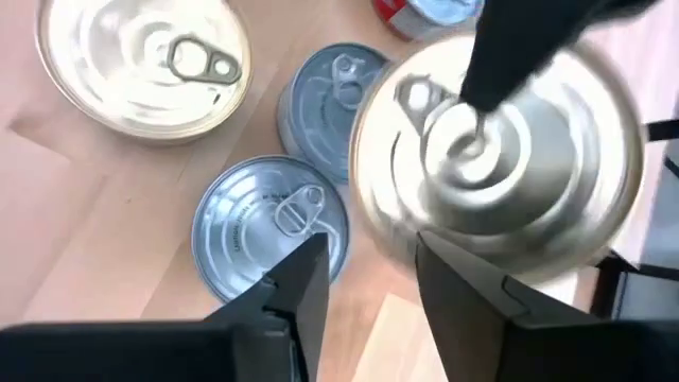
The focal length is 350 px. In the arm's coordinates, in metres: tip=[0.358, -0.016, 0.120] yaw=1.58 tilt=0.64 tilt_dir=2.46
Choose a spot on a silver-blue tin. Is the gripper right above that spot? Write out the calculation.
Silver-blue tin: pixel (272, 203)
Where the gripper would land: (286, 242)
Offset right in the picture ~ -0.009 m
Offset up in the picture ~ 0.021 m
Picture right, in the arm's axes = (cos(yaw), sin(yaw)) = (cos(1.58), sin(1.58)) = (-0.009, 1.000)
Picture up, in the arm's axes = (-sin(yaw), cos(yaw)) = (-1.000, -0.009)
Move = offset right * picture right + offset up * picture up = -0.009 * (-0.009, 1.000) + 0.021 * (-1.000, -0.009) = (-0.021, -0.009) m
Goal = tip + move = (0.358, -0.016) + (-0.021, -0.009) = (0.337, -0.025) m
Distance to move = sqrt((-0.021)**2 + (-0.009)**2) = 0.023 m
Lined up (within 0.02 m)? 0.023 >= 0.02, so no
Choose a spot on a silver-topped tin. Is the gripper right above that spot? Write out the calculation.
Silver-topped tin: pixel (104, 38)
Where the gripper would land: (286, 242)
Offset right in the picture ~ -0.089 m
Offset up in the picture ~ 0.088 m
Picture right, in the arm's axes = (cos(yaw), sin(yaw)) = (cos(1.58), sin(1.58)) = (-0.009, 1.000)
Picture up, in the arm's axes = (-sin(yaw), cos(yaw)) = (-1.000, -0.009)
Move = offset right * picture right + offset up * picture up = -0.089 * (-0.009, 1.000) + 0.088 * (-1.000, -0.009) = (-0.087, -0.090) m
Goal = tip + move = (0.358, -0.016) + (-0.087, -0.090) = (0.271, -0.106) m
Distance to move = sqrt((-0.087)**2 + (-0.090)**2) = 0.125 m
Lined up (within 0.02 m)? 0.125 >= 0.02, so no
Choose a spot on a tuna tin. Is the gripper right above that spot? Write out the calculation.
Tuna tin: pixel (420, 19)
Where the gripper would land: (286, 242)
Offset right in the picture ~ 0.093 m
Offset up in the picture ~ 0.155 m
Picture right, in the arm's axes = (cos(yaw), sin(yaw)) = (cos(1.58), sin(1.58)) = (-0.009, 1.000)
Picture up, in the arm's axes = (-sin(yaw), cos(yaw)) = (-1.000, -0.009)
Move = offset right * picture right + offset up * picture up = 0.093 * (-0.009, 1.000) + 0.155 * (-1.000, -0.009) = (-0.156, 0.092) m
Goal = tip + move = (0.358, -0.016) + (-0.156, 0.092) = (0.202, 0.076) m
Distance to move = sqrt((-0.156)**2 + 0.092**2) = 0.181 m
Lined up (within 0.02 m)? 0.181 >= 0.02, so no
